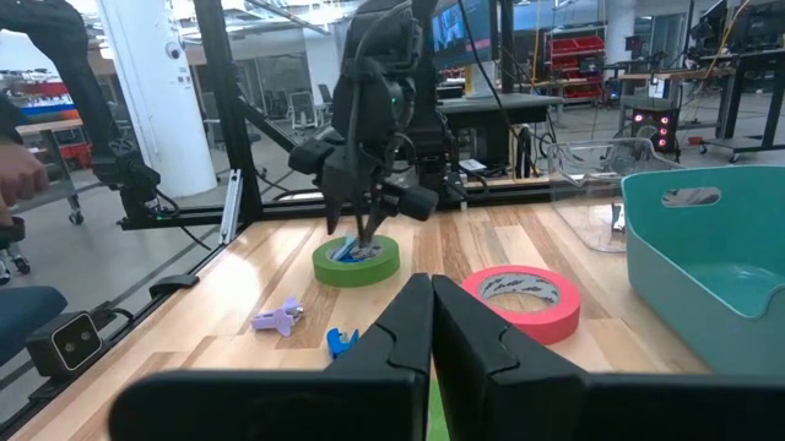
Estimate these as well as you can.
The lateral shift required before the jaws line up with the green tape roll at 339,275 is 8.1 centimetres to the left.
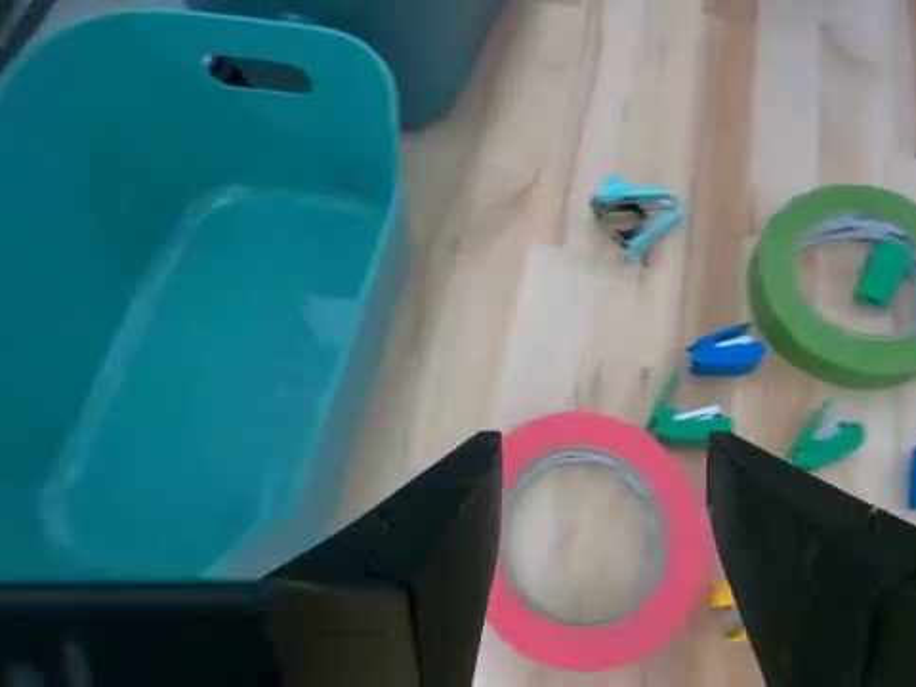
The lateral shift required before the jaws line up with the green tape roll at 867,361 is 15.5 centimetres to the right.
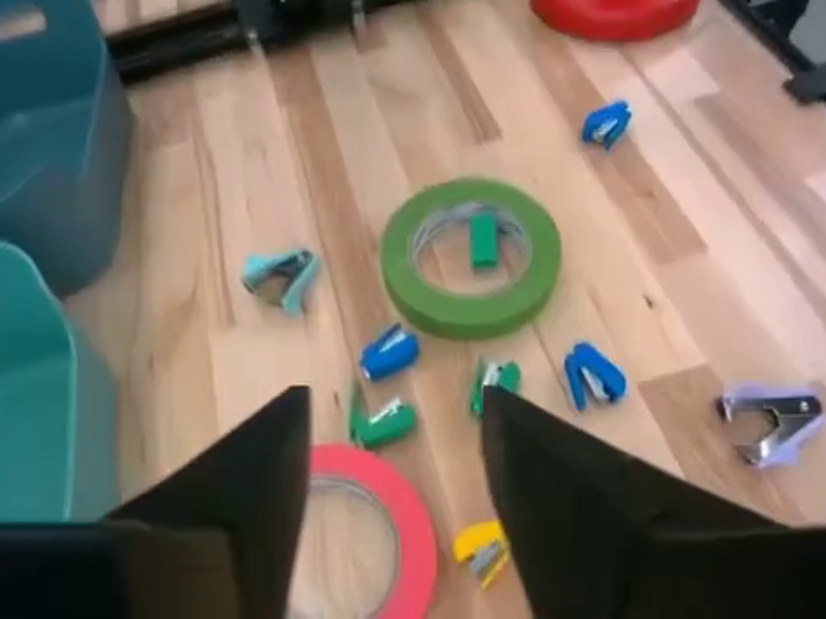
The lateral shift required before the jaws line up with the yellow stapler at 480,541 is 6.0 centimetres to the right.
